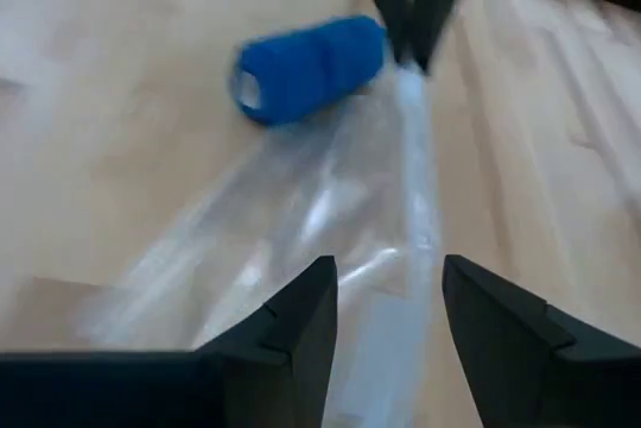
**Should you shift left or right to be lined up with the roll at pixel <310, 68>?**
left

**What distance is the roll at pixel <310, 68> from the camera at, in cm?**
21.0 cm

